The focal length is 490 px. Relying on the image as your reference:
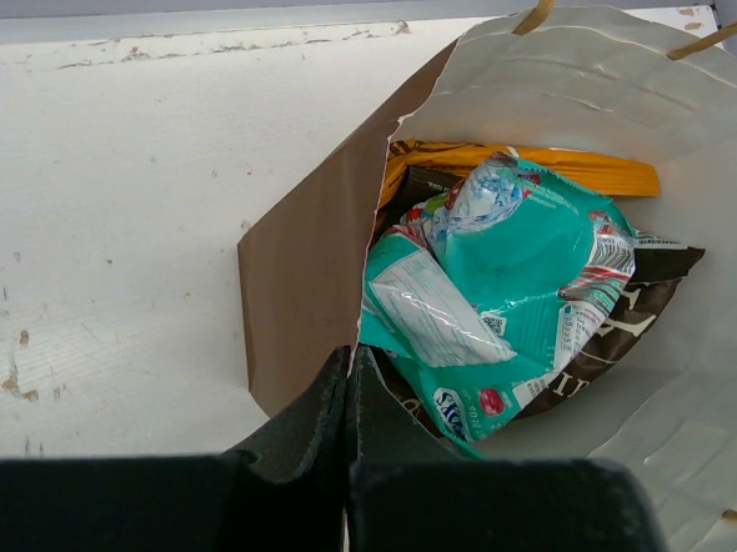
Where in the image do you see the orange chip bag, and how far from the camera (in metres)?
(597,171), 0.241 metres

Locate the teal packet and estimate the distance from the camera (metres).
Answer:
[524,267], 0.207 metres

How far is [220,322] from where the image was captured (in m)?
0.362

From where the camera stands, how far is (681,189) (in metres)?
0.242

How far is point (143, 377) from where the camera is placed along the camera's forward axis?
0.341 meters

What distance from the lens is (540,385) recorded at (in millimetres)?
206

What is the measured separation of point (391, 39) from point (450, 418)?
14.30 inches

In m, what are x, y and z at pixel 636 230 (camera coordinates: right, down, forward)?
(0.137, -0.023, 0.243)

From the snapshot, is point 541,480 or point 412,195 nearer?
point 541,480

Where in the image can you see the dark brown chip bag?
(611, 331)

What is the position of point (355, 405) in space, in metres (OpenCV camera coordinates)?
(-0.003, 0.028, 0.105)

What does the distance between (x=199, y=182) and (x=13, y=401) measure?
189mm

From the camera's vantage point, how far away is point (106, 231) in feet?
1.135

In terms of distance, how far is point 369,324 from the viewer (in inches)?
7.47

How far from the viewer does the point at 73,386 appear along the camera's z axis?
12.89 inches

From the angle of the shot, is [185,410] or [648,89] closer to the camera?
[648,89]

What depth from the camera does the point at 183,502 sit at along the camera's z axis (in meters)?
0.033

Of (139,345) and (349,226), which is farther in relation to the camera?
(139,345)

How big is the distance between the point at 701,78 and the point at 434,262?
0.434 feet

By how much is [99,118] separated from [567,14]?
329 millimetres
